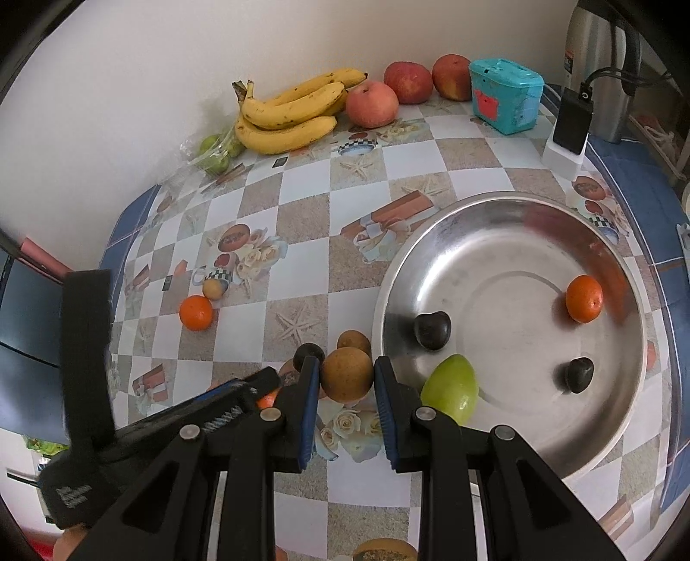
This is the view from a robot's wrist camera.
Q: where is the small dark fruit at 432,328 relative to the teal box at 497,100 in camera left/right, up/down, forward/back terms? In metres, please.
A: left by 0.117 m, then down by 0.252 m, then back by 0.028 m
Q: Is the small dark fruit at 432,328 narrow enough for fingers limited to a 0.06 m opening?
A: yes
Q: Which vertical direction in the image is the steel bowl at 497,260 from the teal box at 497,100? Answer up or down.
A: down
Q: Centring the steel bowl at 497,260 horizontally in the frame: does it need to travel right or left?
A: left
